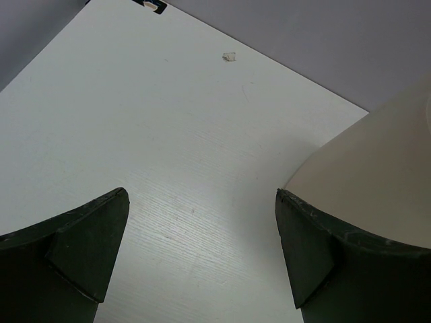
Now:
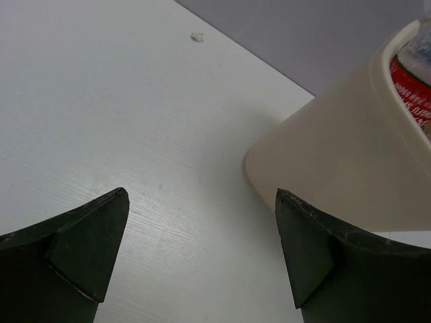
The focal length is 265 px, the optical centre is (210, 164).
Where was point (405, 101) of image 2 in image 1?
out of view
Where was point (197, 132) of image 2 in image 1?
[230, 154]
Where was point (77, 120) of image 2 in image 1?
[114, 147]
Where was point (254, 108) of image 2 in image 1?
[290, 124]
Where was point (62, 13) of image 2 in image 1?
[102, 49]
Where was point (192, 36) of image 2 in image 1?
[224, 56]
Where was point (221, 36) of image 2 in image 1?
[254, 53]
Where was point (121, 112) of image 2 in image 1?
[155, 138]
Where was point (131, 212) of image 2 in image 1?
[164, 237]
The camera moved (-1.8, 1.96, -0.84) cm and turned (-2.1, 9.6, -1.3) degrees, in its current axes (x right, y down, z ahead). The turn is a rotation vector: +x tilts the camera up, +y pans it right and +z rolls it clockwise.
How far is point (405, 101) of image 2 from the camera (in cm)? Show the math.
Same point in image 1: out of view, so can't triangulate
Estimated depth ≈ 23.2 cm
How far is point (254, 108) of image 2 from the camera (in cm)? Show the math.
Same point in image 1: (290, 124)
Lens distortion: small
Corrected for the turn = (290, 124) rotated by (2.1, -9.6, 1.3) degrees = (245, 117)
Shift in x = 245 − 254 = -9 px, too small to triangulate
Estimated depth ≈ 51.1 cm
